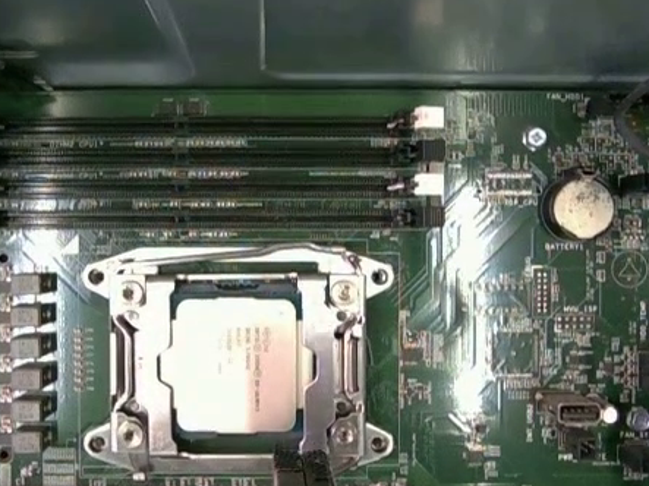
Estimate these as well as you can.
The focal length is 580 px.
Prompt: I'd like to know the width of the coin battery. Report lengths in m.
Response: 0.02 m.

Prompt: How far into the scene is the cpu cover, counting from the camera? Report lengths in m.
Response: 0.19 m.

